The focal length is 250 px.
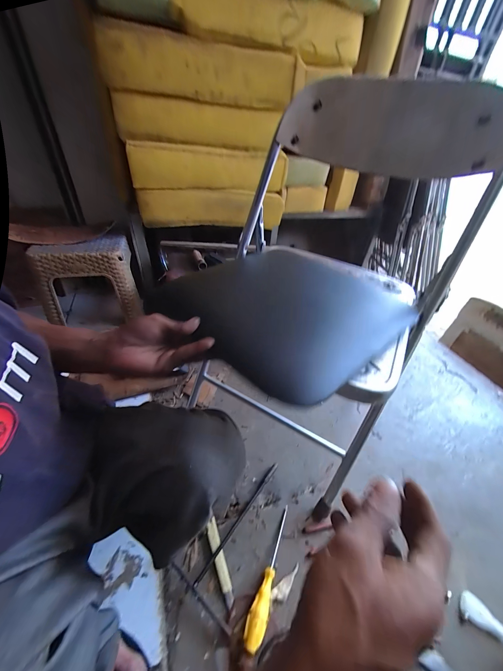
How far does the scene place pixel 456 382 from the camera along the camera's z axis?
3.063 ft

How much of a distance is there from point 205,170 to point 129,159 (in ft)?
0.737

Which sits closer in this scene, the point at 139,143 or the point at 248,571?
the point at 248,571

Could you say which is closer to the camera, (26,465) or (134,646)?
(26,465)

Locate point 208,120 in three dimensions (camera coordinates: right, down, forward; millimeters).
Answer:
(-125, -629, 732)

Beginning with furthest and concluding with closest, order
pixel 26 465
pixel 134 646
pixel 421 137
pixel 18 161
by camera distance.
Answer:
pixel 18 161 → pixel 421 137 → pixel 134 646 → pixel 26 465

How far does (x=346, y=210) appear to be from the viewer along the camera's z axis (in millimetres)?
1192

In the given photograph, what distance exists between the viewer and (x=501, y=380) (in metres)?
1.069

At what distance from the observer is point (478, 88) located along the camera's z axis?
391mm

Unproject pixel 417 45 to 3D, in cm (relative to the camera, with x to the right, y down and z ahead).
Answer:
(72.9, -127.3, 110.1)

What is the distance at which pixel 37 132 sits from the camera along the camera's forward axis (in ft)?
2.566

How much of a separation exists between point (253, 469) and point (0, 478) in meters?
0.530

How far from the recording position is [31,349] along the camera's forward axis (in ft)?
0.851

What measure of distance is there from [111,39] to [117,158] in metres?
0.252

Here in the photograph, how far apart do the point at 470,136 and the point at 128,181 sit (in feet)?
2.872

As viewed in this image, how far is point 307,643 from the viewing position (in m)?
0.142

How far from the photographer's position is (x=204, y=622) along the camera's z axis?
0.439 meters

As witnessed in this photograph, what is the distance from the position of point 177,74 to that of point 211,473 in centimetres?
90.1

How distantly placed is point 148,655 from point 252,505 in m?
0.273

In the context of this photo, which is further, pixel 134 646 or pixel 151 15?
pixel 151 15

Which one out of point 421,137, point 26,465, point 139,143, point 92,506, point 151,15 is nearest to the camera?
point 26,465

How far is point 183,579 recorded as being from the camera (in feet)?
1.546

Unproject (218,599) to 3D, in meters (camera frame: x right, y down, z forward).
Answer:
(-0.061, 0.483, 0.458)
